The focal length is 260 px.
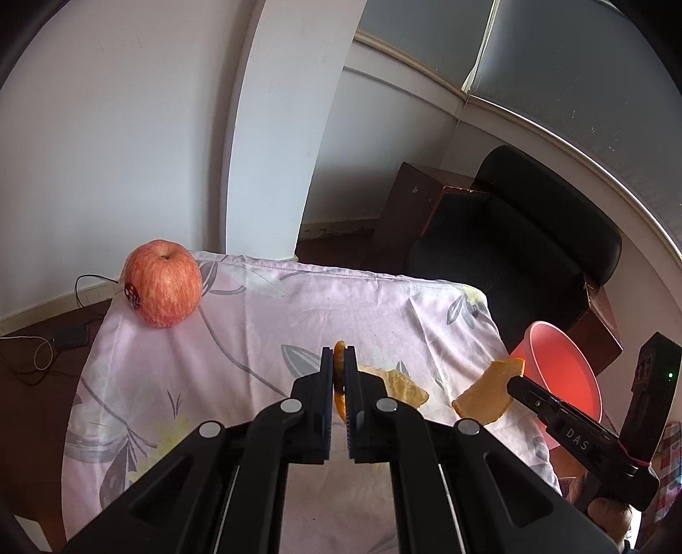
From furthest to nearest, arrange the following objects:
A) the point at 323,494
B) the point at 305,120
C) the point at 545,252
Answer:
the point at 545,252 → the point at 305,120 → the point at 323,494

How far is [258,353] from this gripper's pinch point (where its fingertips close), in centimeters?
13.2

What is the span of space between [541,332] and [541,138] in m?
1.144

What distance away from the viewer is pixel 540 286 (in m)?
0.849

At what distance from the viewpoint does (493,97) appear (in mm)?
979

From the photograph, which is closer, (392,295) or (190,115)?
(392,295)

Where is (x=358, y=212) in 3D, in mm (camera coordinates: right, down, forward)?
(104, -418, 1380)

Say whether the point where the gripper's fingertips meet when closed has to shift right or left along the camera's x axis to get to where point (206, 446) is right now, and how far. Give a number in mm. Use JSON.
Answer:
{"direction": "left", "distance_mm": 38}

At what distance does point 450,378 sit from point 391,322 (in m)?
0.101

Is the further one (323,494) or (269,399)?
(269,399)

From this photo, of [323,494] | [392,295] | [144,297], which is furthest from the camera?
[392,295]

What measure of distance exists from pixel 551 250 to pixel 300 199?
1.024 meters

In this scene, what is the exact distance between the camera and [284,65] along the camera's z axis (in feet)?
1.541

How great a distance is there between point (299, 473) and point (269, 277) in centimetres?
21.4

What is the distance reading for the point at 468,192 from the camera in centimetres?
82.7

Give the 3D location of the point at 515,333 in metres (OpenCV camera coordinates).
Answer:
(0.486, 0.123, 0.597)

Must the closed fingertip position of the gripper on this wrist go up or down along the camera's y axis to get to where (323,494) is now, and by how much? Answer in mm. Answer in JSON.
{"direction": "down", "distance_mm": 123}

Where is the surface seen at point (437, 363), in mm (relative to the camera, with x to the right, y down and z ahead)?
(117, 88, 286)

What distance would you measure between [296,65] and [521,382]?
2.518 feet

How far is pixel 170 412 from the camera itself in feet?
0.543

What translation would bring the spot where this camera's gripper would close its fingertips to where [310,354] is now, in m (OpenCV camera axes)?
(-0.028, 0.030, 0.122)

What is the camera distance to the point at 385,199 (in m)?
1.427

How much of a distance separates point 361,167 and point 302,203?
49.5cm

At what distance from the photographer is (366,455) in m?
0.069

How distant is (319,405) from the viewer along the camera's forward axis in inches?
3.35

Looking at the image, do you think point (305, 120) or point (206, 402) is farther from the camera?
point (305, 120)

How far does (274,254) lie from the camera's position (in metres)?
0.931
